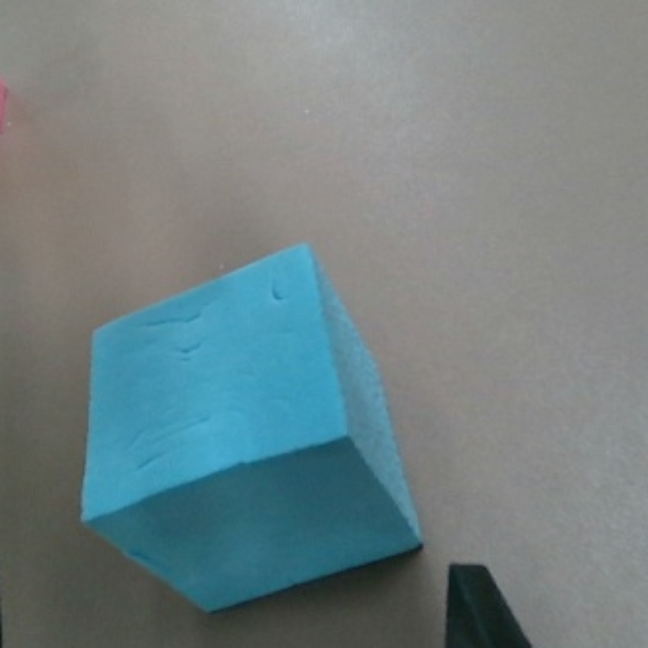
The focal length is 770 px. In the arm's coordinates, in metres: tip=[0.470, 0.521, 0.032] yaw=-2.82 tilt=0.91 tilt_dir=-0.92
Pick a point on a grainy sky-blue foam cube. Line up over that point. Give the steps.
Grainy sky-blue foam cube: pixel (243, 475)
Spot straight below the gripper: (303, 638)
Error right in the picture ≈ 0.009 m, ignoring height (the point only appears left of the landing spot because of the viewpoint)
Error up in the picture ≈ 0.016 m
Picture right, in the arm's axes = (cos(yaw), sin(yaw)) = (cos(-2.82), sin(-2.82)) = (-0.949, -0.316)
Picture up, in the arm's axes = (-sin(yaw), cos(yaw)) = (0.316, -0.949)
Move = error right * picture right + error up * picture up = 0.009 * (-0.949, -0.316) + 0.016 * (0.316, -0.949) = (-0.003, -0.018) m
Target = tip + move = (0.470, 0.521) + (-0.003, -0.018) = (0.467, 0.503) m
Length of the move = sqrt((-0.003)^2 + (-0.018)^2) = 0.018 m
Already lined up (within 0.02 m)? 0.018 < 0.02, so yes
